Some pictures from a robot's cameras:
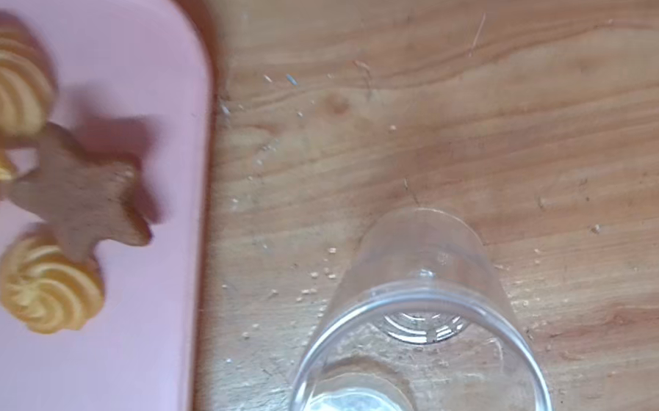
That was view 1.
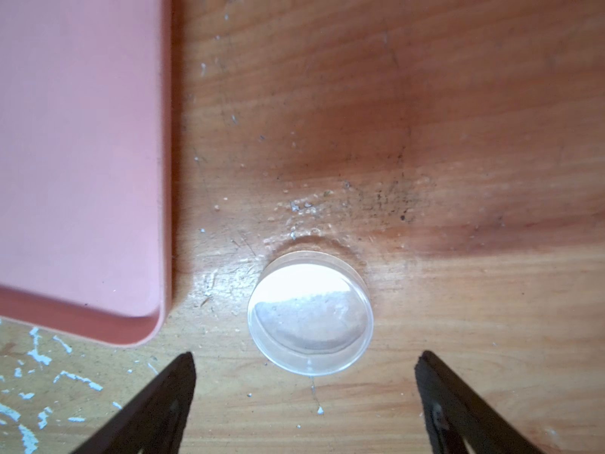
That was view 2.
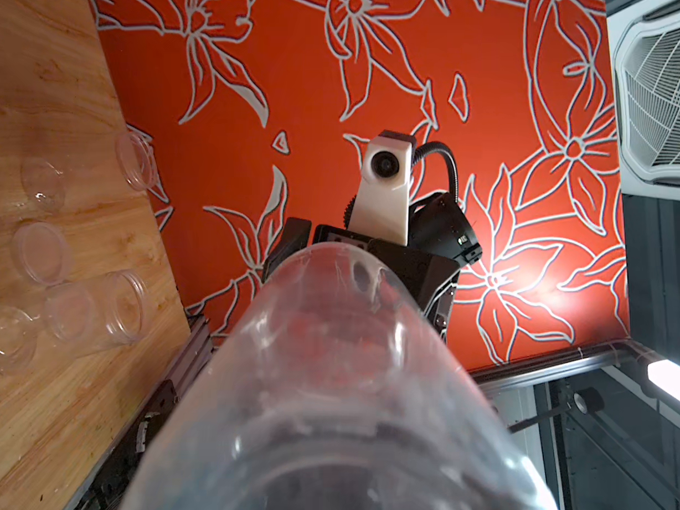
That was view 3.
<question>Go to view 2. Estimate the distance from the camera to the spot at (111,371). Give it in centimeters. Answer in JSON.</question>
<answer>{"value_cm": 17.9}</answer>
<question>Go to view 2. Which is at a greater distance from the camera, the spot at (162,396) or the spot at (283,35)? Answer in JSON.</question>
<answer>{"value": "spot at (283,35)"}</answer>
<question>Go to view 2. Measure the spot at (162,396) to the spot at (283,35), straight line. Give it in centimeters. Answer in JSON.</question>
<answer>{"value_cm": 12.3}</answer>
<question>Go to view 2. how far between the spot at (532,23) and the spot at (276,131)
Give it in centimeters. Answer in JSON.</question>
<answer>{"value_cm": 10.0}</answer>
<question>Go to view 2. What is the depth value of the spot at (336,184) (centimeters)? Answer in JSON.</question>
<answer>{"value_cm": 11.5}</answer>
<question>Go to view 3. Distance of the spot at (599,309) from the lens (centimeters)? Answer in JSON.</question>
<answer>{"value_cm": 84.4}</answer>
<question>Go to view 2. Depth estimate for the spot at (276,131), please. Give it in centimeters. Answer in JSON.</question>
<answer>{"value_cm": 11.1}</answer>
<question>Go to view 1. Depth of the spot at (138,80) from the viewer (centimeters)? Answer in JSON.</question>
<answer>{"value_cm": 23.1}</answer>
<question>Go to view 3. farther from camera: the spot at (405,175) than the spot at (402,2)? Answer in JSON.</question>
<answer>{"value": false}</answer>
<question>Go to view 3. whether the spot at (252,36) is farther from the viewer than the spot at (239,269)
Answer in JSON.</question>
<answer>{"value": false}</answer>
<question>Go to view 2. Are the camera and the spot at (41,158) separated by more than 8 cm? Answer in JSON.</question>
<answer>{"value": true}</answer>
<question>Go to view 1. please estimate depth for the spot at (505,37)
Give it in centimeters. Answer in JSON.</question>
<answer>{"value_cm": 20.0}</answer>
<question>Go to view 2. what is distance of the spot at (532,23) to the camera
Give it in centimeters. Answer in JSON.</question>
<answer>{"value_cm": 8.7}</answer>
